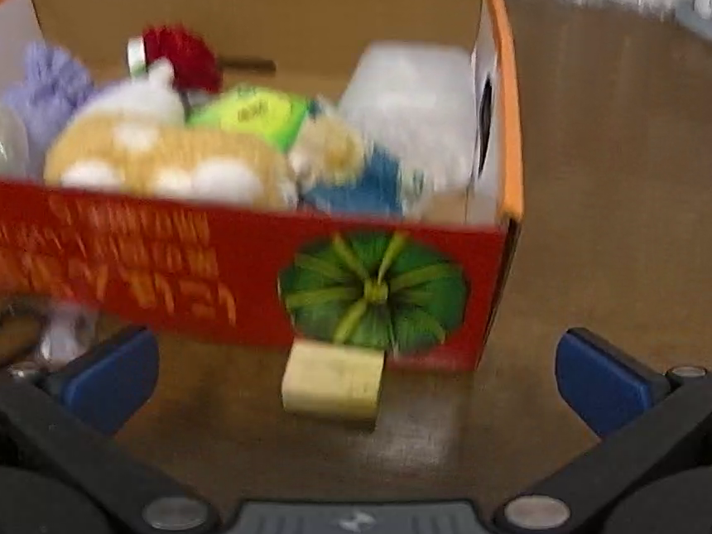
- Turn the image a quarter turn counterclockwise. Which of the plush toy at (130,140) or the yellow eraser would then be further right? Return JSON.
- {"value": "the yellow eraser"}
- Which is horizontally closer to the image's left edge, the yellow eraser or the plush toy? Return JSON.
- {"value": "the plush toy"}
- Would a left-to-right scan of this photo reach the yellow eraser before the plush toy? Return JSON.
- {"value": "no"}
